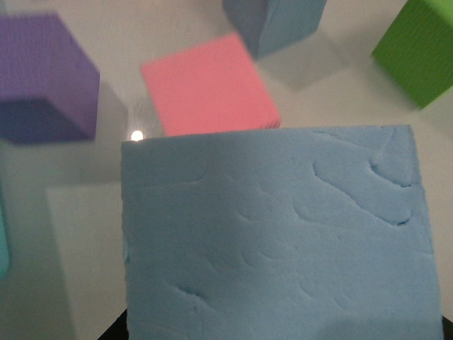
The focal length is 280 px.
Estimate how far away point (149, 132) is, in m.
0.215
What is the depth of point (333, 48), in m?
0.234
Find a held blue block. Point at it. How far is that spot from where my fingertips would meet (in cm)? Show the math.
Where the fingertips would meet: pixel (251, 233), depth ≈ 10.2 cm
Held blue block: pixel (277, 233), depth ≈ 5.9 cm
Forward = object depth - fingertip depth = 5.9 - 10.2 = -4.3 cm
Right of the fingertips ≈ 0.2 cm
Down from the fingertips ≈ -0.9 cm
Straight-line distance = √(forward² + right² + down²) = √((-4.3)² + 0.2² + (-0.9)²) = 4.4 cm
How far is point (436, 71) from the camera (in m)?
0.186
